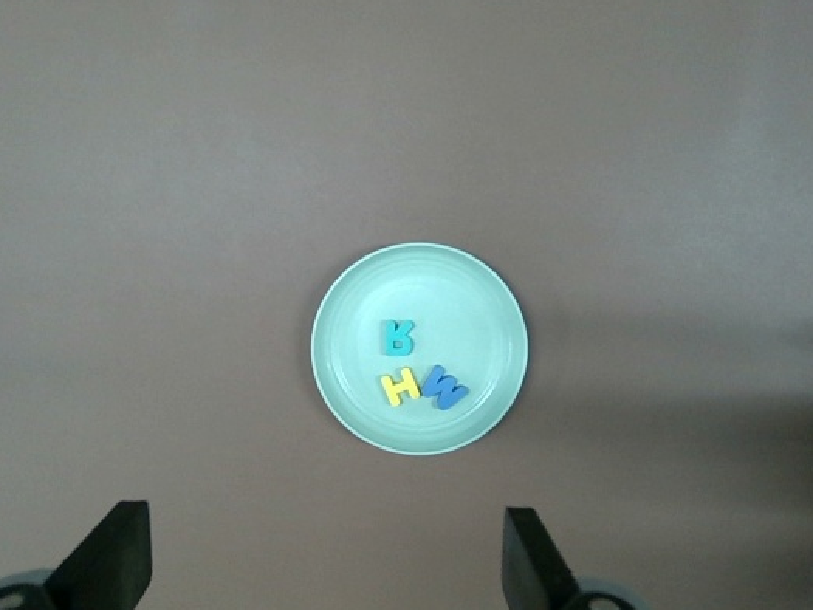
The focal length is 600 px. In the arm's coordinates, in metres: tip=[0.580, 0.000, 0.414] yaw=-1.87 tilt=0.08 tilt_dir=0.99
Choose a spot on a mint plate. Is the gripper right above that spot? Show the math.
Mint plate: pixel (347, 381)
Where the gripper would land: (387, 346)
Gap right in the picture ≈ -0.040 m
Gap up in the picture ≈ -0.034 m
Picture right, in the arm's axes = (cos(yaw), sin(yaw)) = (cos(-1.87), sin(-1.87)) = (-0.295, -0.956)
Picture up, in the arm's axes = (-sin(yaw), cos(yaw)) = (0.956, -0.295)
Move = gap right × picture right + gap up × picture up = -0.040 × (-0.295, -0.956) + (-0.034) × (0.956, -0.295) = (-0.021, 0.048) m
New position = tip + move = (0.580, 0.000) + (-0.021, 0.048) = (0.559, 0.048) m
Distance to move = √((-0.021)² + 0.048²) = 0.052 m
Lined up (within 0.02 m)? 0.052 ≥ 0.02, so no
